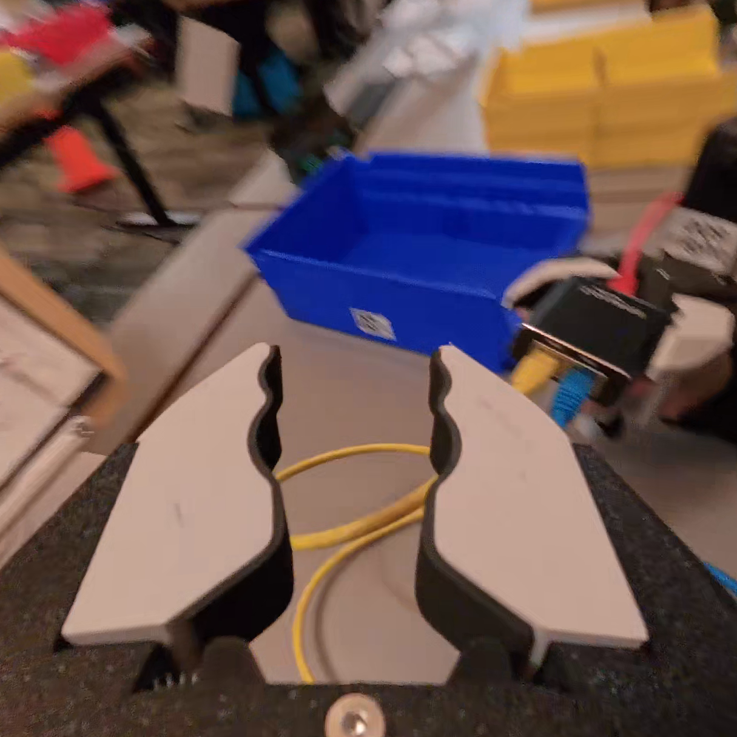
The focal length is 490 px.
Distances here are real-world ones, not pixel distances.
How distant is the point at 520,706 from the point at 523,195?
0.546 m

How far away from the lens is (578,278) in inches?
9.70

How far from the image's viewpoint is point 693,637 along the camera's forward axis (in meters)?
0.060

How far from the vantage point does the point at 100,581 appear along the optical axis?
0.065 meters

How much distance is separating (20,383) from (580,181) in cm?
51.9

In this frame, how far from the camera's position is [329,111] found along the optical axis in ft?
2.893

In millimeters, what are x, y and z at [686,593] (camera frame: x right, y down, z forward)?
(43, 31, 65)

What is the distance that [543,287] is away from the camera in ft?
0.856

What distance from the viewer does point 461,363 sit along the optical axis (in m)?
0.117

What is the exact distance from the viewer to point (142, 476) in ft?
0.270

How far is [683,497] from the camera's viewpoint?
343 millimetres

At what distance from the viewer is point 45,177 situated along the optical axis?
3456 millimetres

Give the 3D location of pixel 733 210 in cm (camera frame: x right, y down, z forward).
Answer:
(20.6, -8.8, 28.6)

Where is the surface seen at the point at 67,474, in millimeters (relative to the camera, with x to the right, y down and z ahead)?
(-300, 106, 475)
